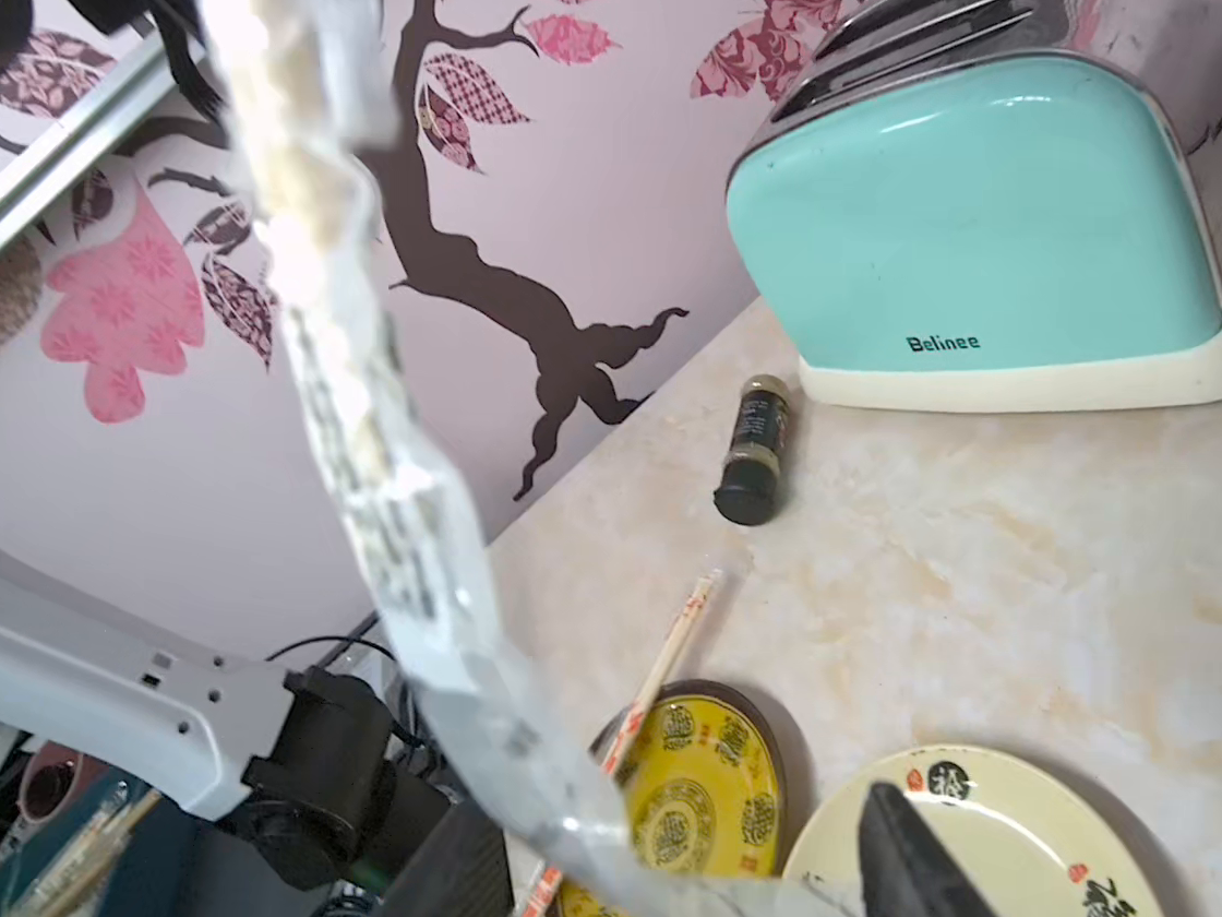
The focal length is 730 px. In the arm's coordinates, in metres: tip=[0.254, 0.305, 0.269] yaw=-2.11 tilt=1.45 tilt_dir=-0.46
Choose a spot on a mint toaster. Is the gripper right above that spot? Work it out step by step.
Mint toaster: at (991, 241)
Going straight down, the gripper lands at: (681, 836)
Gap right in the picture ≈ 0.106 m
Gap up in the picture ≈ 0.296 m
Picture right, in the arm's axes = (cos(yaw), sin(yaw)) = (cos(-2.11), sin(-2.11)) = (-0.513, -0.858)
Picture up, in the arm's axes = (-sin(yaw), cos(yaw)) = (0.858, -0.513)
Move = gap right × picture right + gap up × picture up = 0.106 × (-0.513, -0.858) + 0.296 × (0.858, -0.513) = (0.200, -0.243) m
Target = tip + move = (0.254, 0.305) + (0.200, -0.243) = (0.454, 0.062) m
Length of the move = √(0.200² + (-0.243)²) = 0.315 m
Lined up (within 0.02 m)? 0.315 ≥ 0.02, so no
